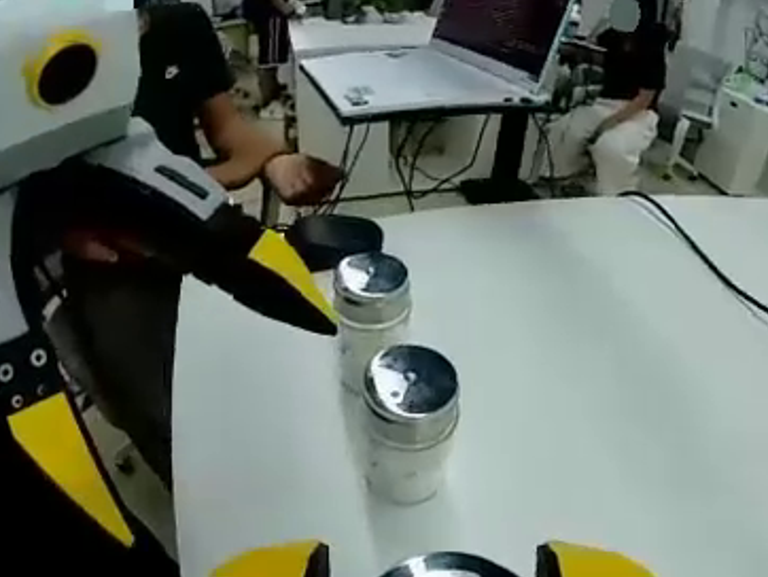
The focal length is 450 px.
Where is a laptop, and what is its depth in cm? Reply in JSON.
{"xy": [491, 51], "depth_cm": 52.4}
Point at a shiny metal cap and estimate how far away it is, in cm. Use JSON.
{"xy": [368, 283], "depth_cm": 24.4}
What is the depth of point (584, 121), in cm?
173.5
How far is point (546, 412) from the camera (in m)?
0.298
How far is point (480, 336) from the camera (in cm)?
34.6
